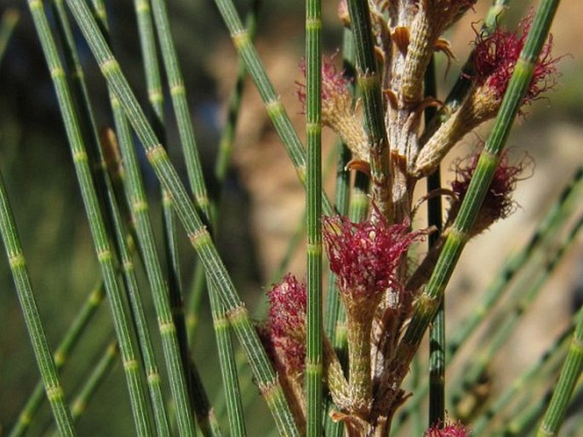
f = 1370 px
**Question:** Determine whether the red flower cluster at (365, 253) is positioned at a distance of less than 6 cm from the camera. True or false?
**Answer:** False

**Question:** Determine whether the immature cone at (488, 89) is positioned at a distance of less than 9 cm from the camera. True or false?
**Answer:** False

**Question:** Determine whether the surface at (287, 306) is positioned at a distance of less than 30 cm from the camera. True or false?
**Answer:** True

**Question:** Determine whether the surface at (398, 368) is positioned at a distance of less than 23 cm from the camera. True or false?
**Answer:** True

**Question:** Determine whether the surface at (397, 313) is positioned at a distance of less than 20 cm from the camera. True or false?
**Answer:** True

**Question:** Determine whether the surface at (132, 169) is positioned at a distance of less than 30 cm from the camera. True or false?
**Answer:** True

